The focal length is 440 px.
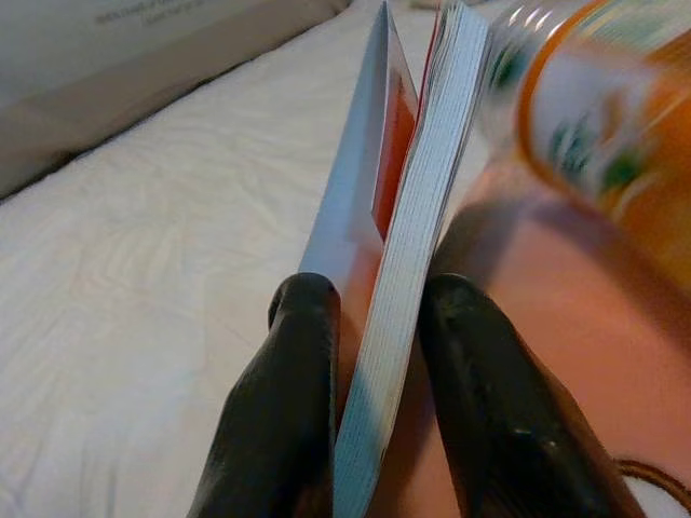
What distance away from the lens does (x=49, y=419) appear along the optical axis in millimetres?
285

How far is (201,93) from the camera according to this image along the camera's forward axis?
2.617 ft

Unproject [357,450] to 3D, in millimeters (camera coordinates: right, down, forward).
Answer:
(3, 35, 79)

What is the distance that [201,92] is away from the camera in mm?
803

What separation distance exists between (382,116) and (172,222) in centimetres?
37.2

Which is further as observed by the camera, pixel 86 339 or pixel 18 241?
pixel 18 241

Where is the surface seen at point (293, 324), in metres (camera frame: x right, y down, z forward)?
(-0.008, 0.011, 0.074)

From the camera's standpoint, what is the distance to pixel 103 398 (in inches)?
11.25

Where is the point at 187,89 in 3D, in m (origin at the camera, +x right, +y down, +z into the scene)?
(-0.276, -0.300, 0.782)

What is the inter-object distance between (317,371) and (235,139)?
56.3 centimetres

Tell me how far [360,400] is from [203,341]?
0.802ft

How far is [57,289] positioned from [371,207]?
1.256 ft

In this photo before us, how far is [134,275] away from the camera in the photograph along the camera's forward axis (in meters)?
0.38

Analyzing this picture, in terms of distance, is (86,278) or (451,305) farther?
(86,278)

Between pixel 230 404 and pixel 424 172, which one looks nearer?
pixel 230 404

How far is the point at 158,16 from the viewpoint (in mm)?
706

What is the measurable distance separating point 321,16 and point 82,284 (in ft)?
2.76

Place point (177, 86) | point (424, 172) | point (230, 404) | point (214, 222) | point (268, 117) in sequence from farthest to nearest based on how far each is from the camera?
point (177, 86), point (268, 117), point (214, 222), point (424, 172), point (230, 404)

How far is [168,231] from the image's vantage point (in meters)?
0.43

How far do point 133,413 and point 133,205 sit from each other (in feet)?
0.96

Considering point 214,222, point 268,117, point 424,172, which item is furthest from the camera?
point 268,117

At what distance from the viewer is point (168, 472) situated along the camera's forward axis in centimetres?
23.8

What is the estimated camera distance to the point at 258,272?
348 millimetres
